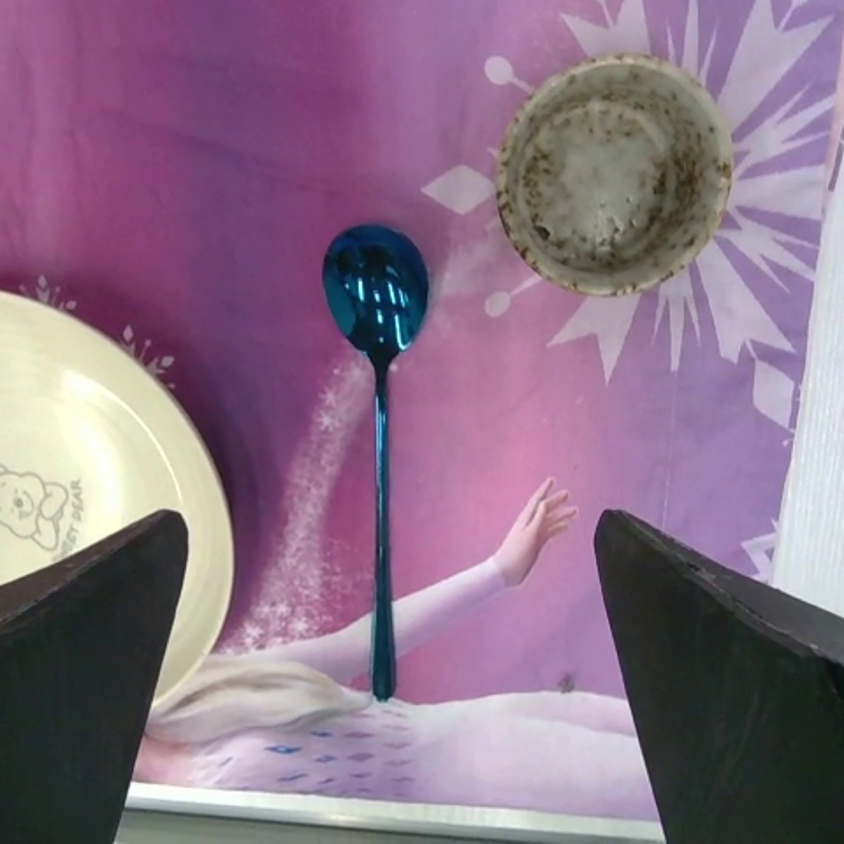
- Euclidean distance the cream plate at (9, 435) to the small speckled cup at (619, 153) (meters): 0.27
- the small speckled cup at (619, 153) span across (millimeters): 71
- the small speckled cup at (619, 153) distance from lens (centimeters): 24
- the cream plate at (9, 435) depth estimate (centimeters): 29
